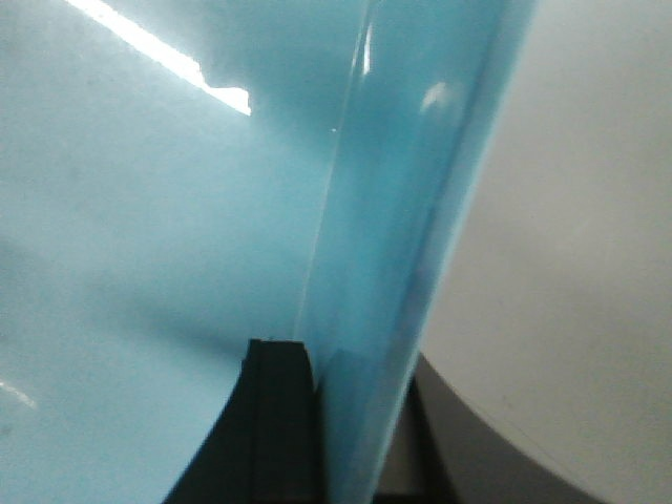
Where along the depth axis is the point at (336, 242), counting from the camera (cm)? Return JSON.
=> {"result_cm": 14.0}
dist the point at (233, 210) to the point at (100, 46) (cm)? Return JSON.
=> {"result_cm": 5.9}
If I'm looking through this camera, how far away is the point at (297, 471) (cm)? Return JSON.
=> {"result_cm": 7.3}
how far apart the point at (336, 242) and the point at (159, 171)
(in cm) Return JSON.
=> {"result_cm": 5.5}
I'd like the distance from the camera to the point at (248, 203). (in cm) Return JSON.
=> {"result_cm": 16.6}
dist the point at (72, 288) to the point at (297, 471) (cm)? Return JSON.
=> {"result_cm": 11.2}
